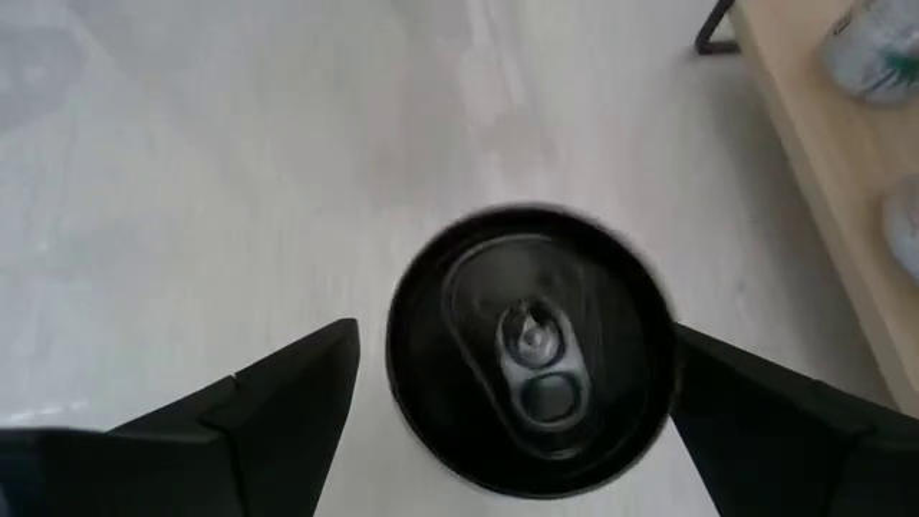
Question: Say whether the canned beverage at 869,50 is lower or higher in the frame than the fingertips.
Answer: higher

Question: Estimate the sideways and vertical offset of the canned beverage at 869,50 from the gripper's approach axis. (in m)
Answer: right: 0.188 m / up: 0.072 m

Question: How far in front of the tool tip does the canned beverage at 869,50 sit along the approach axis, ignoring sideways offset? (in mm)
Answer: 154 mm

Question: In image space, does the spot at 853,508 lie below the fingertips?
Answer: yes

